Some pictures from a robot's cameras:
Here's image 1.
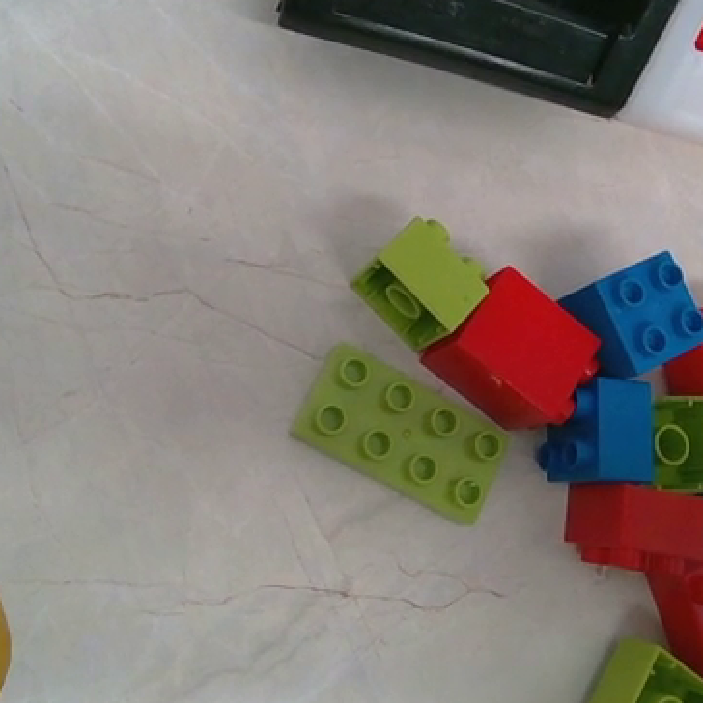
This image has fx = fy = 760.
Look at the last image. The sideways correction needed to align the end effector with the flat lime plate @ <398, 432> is 0.6cm to the right.
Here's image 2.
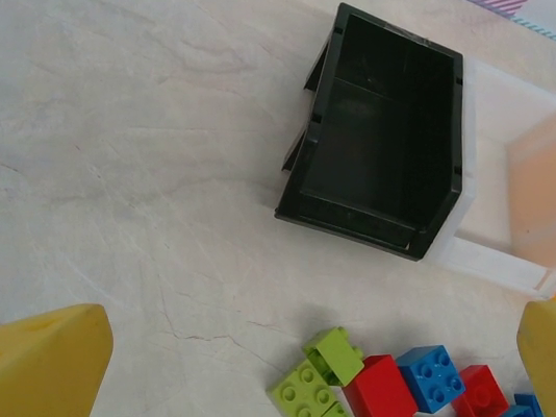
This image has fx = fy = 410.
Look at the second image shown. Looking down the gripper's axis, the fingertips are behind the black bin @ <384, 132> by 30.3cm.
